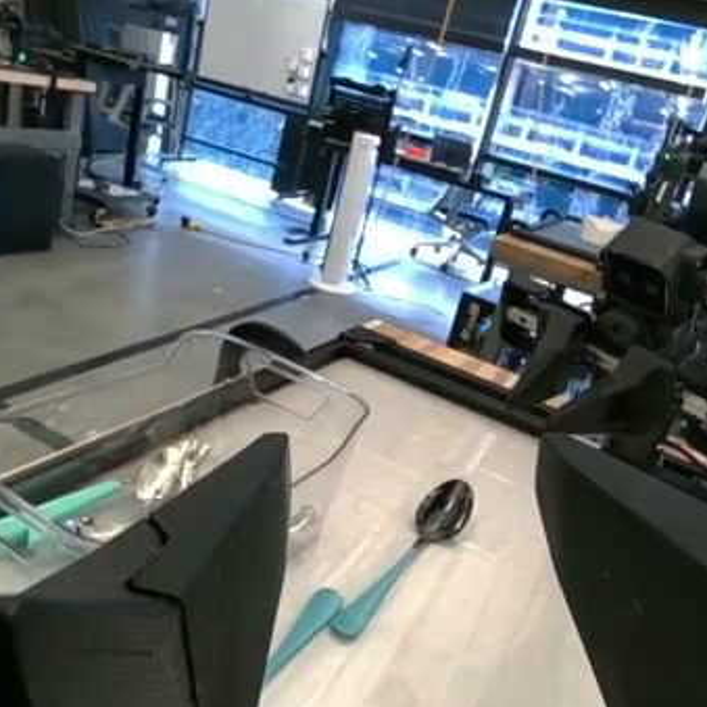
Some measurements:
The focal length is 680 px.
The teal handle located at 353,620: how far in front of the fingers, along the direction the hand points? 25.5 cm.
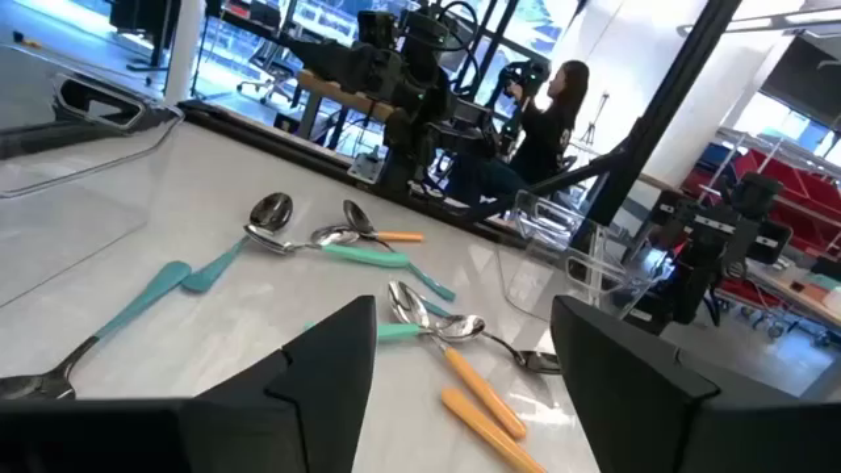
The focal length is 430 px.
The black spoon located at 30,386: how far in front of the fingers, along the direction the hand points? 7.2 cm.
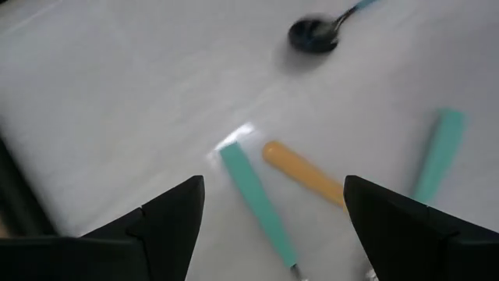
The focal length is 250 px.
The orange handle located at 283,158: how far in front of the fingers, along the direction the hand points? 10.6 cm.
